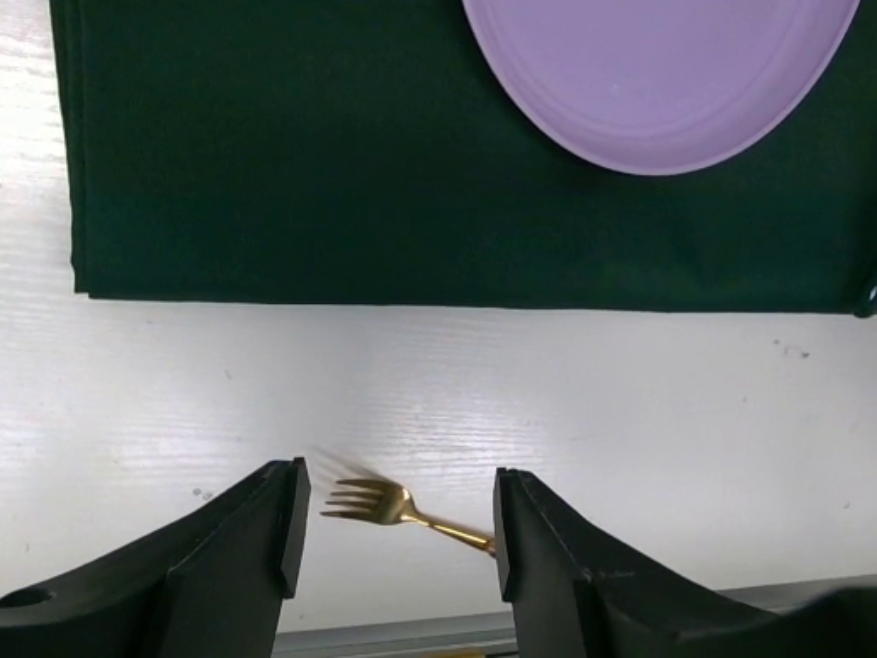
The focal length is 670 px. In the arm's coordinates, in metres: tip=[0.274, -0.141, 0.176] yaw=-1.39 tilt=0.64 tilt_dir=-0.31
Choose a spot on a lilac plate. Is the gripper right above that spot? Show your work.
Lilac plate: at (655, 84)
Where the gripper would land: (288, 330)
Gap right in the picture ≈ 0.167 m
Gap up in the picture ≈ 0.107 m
Picture right, in the arm's axes = (cos(yaw), sin(yaw)) = (cos(-1.39), sin(-1.39)) = (0.180, -0.984)
Picture up, in the arm's axes = (-sin(yaw), cos(yaw)) = (0.984, 0.180)
Move = gap right × picture right + gap up × picture up = 0.167 × (0.180, -0.984) + 0.107 × (0.984, 0.180) = (0.135, -0.145) m
Target = tip + move = (0.274, -0.141) + (0.135, -0.145) = (0.409, -0.286) m
Distance to move = √(0.135² + (-0.145)²) = 0.198 m
Lined up (within 0.02 m)? 0.198 ≥ 0.02, so no
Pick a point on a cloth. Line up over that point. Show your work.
Cloth: at (277, 145)
Where the gripper would land: (288, 330)
Gap right in the picture ≈ -0.001 m
Gap up in the picture ≈ 0.077 m
Picture right, in the arm's axes = (cos(yaw), sin(yaw)) = (cos(-1.39), sin(-1.39)) = (0.180, -0.984)
Picture up, in the arm's axes = (-sin(yaw), cos(yaw)) = (0.984, 0.180)
Move = gap right × picture right + gap up × picture up = -0.001 × (0.180, -0.984) + 0.077 × (0.984, 0.180) = (0.076, 0.015) m
Target = tip + move = (0.274, -0.141) + (0.076, 0.015) = (0.350, -0.126) m
Distance to move = √(0.076² + 0.015²) = 0.077 m
Lined up before moving (within 0.02 m)? 0.077 ≥ 0.02, so no
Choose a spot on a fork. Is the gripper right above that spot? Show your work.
Fork: at (373, 500)
Where the gripper would land: (288, 330)
Gap right in the picture ≈ 0.038 m
Gap up in the picture ≈ -0.091 m
Picture right, in the arm's axes = (cos(yaw), sin(yaw)) = (cos(-1.39), sin(-1.39)) = (0.180, -0.984)
Picture up, in the arm's axes = (-sin(yaw), cos(yaw)) = (0.984, 0.180)
Move = gap right × picture right + gap up × picture up = 0.038 × (0.180, -0.984) + (-0.091) × (0.984, 0.180) = (-0.083, -0.054) m
Target = tip + move = (0.274, -0.141) + (-0.083, -0.054) = (0.191, -0.195) m
Distance to move = √((-0.083)² + (-0.054)²) = 0.099 m
Lined up (within 0.02 m)? 0.099 ≥ 0.02, so no
